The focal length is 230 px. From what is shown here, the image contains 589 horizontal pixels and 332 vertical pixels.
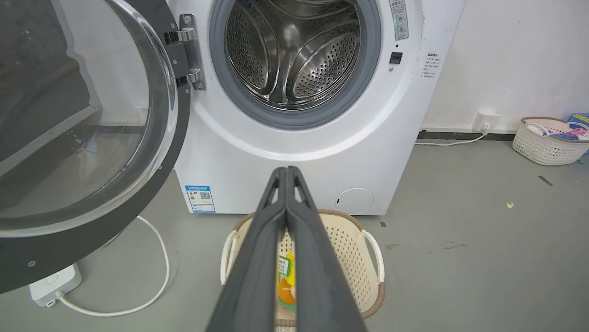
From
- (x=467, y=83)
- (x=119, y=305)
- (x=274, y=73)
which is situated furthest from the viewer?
(x=467, y=83)

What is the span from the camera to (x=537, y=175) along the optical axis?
3.046ft

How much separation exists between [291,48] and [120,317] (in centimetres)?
87.2

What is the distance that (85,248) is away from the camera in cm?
32.1

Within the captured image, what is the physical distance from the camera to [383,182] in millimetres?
617

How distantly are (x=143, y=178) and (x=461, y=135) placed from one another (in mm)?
1366

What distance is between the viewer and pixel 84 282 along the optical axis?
0.533 m

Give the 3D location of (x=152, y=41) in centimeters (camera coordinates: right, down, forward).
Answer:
(-17.2, -14.7, 26.9)

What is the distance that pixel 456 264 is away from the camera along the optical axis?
60.1cm

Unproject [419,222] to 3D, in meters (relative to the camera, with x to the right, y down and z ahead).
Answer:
(0.408, 0.201, 0.719)

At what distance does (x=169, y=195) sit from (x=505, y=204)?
1.209 m

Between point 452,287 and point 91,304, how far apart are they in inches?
34.21

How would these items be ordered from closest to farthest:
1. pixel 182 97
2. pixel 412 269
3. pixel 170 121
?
pixel 170 121 → pixel 182 97 → pixel 412 269

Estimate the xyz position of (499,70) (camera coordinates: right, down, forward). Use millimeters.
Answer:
(934, -408, 972)

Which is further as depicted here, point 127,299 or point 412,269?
point 412,269

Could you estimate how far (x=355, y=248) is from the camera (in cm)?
51.7

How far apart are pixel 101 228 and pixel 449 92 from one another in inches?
51.39

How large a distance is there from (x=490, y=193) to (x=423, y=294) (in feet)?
1.860

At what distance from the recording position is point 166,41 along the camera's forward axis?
372 mm

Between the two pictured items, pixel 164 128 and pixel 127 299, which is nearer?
pixel 164 128

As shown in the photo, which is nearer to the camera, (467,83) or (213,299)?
(213,299)

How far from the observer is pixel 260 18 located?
2.307ft

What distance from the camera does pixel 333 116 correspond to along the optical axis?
525 millimetres
